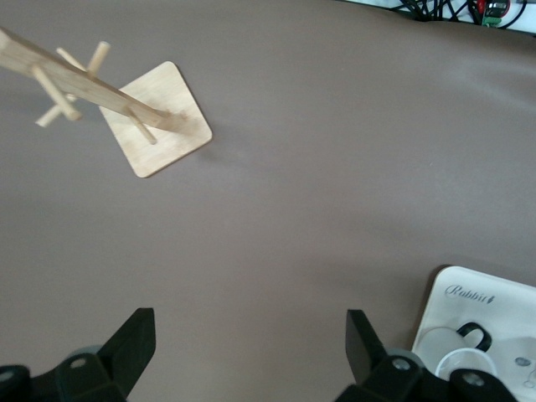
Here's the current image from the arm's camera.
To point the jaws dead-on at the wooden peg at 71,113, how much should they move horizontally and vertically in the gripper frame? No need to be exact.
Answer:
left 6 inches and up 5 inches
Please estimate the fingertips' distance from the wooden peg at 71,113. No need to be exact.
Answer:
approximately 9 inches
